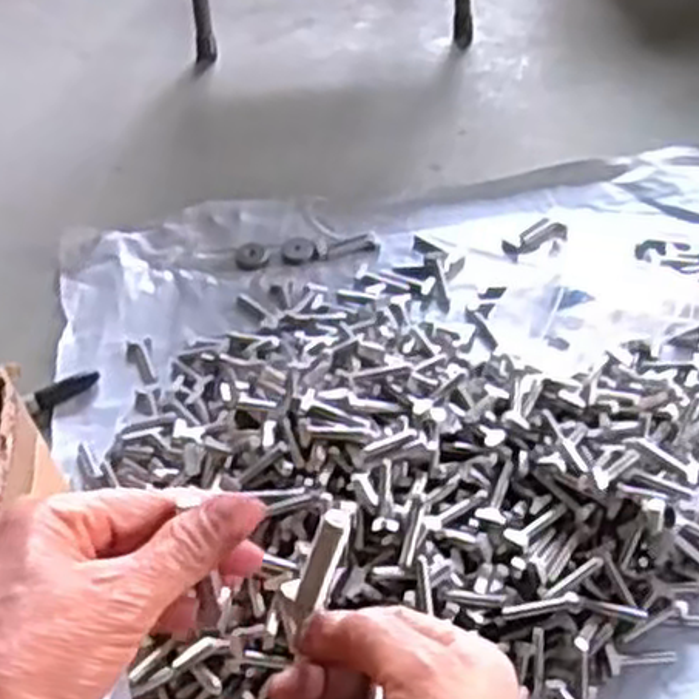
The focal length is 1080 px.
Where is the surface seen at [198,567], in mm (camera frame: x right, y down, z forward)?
(-49, 71, 351)

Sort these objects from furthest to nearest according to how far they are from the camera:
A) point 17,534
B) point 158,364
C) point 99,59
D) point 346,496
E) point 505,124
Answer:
point 99,59, point 505,124, point 158,364, point 346,496, point 17,534

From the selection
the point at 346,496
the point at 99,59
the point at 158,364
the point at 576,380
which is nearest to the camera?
the point at 346,496

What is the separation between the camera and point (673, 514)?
0.790 metres

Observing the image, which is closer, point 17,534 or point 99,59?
point 17,534

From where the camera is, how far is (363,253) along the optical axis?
105.4cm

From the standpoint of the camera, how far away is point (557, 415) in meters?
0.841

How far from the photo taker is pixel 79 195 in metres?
1.141

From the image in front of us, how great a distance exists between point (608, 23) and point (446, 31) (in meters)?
0.204

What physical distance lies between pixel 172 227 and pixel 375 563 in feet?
1.549

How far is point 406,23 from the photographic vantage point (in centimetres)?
133.2

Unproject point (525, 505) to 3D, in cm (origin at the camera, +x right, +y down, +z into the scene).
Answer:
(13.2, 11.7, 79.4)

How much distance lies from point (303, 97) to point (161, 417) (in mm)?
481

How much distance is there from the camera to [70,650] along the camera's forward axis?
0.317 metres

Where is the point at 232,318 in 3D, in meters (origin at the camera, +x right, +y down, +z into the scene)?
(-0.108, -0.028, 1.011)

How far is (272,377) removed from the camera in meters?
0.874

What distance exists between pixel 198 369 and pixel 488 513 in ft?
1.016

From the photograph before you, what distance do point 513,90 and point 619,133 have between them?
14.0cm

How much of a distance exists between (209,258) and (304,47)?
0.379 meters

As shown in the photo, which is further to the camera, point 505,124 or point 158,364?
point 505,124

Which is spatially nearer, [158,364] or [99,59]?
[158,364]

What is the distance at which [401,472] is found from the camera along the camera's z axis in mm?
798

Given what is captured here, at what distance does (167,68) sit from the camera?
132.6 cm
